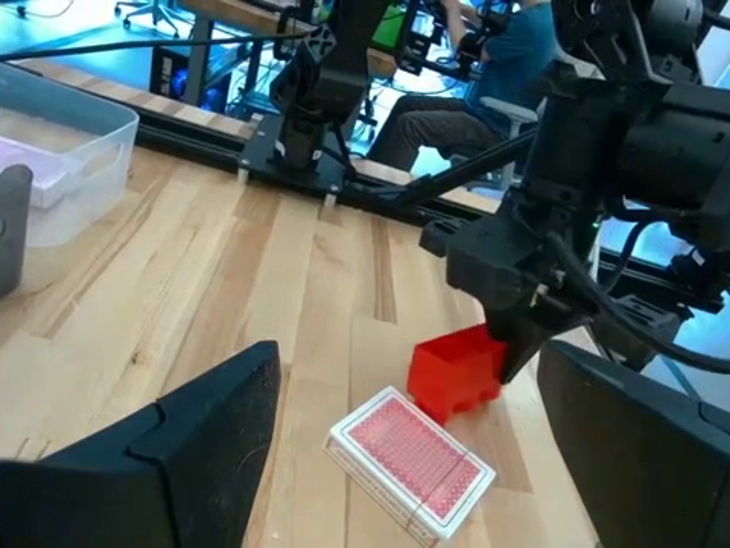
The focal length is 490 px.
Query: Along the hand's own axes, what displacement gets it to the red brick located at (460,370)? Use cm. Leave out the unit. Use signs: + is right and down and forward.
Result: (4.9, 11.9, 19.9)
